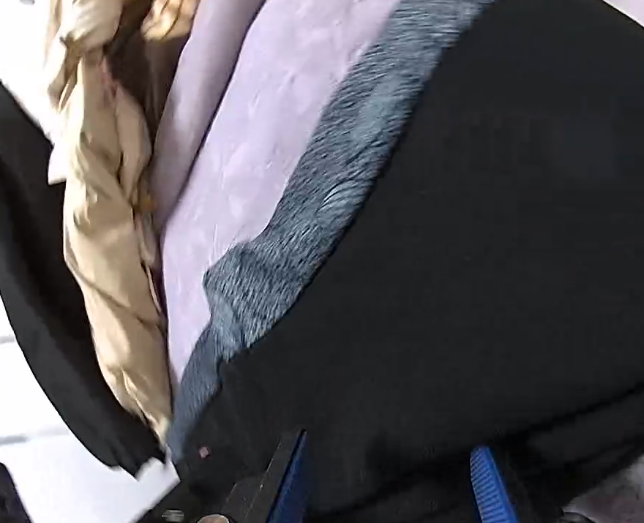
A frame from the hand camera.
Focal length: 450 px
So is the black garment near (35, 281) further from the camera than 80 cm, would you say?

No.

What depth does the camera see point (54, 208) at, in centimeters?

47.8 cm.

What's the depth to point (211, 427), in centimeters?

37.1 cm.

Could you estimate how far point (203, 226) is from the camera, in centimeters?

40.0 cm.

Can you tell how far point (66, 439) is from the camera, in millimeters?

1218 mm.

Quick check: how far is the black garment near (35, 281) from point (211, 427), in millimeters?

301 mm.

